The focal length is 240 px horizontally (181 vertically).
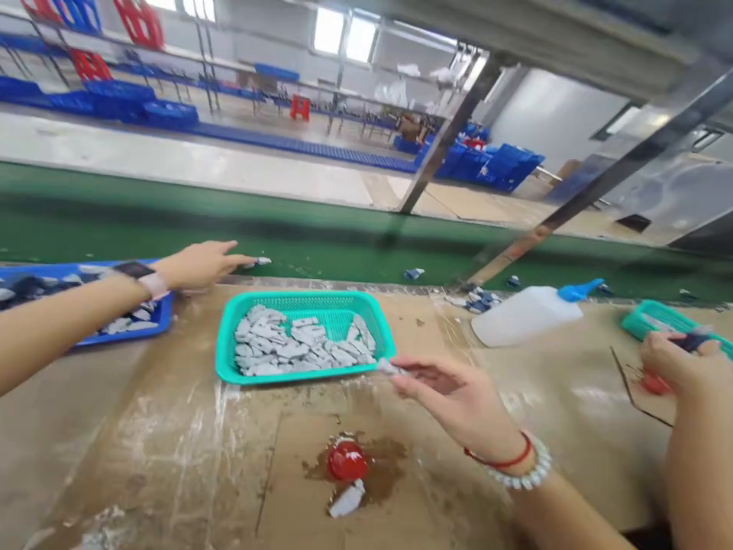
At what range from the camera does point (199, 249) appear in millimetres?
329

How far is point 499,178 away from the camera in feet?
12.825

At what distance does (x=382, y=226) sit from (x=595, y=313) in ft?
2.023

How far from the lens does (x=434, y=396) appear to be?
210mm

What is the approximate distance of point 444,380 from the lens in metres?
0.240

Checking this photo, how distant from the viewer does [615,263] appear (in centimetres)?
129.0

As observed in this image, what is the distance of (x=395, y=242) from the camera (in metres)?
0.780

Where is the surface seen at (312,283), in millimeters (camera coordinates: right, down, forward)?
(-101, 21, 441)

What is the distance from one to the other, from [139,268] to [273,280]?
0.649ft

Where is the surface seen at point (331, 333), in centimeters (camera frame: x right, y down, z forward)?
(-5.6, 11.9, 36.9)

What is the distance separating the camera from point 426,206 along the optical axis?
91.5cm

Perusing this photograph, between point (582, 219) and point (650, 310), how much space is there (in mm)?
787

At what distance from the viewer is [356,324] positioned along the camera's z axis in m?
0.381

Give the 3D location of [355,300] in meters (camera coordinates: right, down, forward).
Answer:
(-0.021, 0.056, 0.397)

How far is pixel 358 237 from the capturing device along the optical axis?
2.454ft
